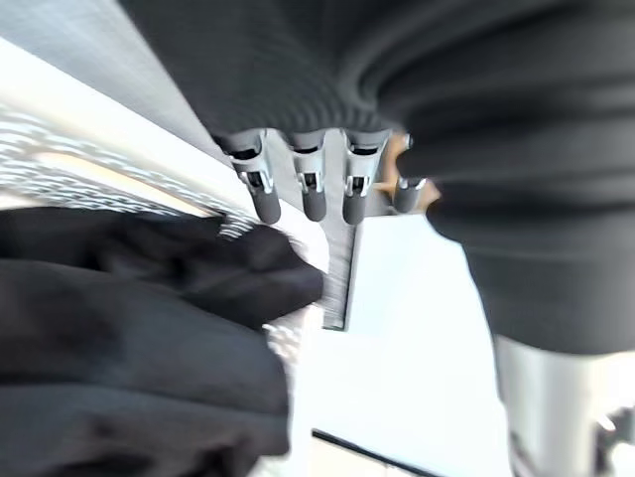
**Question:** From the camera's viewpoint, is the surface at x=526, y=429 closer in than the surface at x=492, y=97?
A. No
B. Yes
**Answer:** A

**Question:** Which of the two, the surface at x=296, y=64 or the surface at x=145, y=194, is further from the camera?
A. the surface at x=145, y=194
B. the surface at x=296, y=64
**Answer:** A

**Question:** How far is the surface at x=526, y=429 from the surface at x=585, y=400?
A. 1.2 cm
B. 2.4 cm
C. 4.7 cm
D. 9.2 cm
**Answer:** B

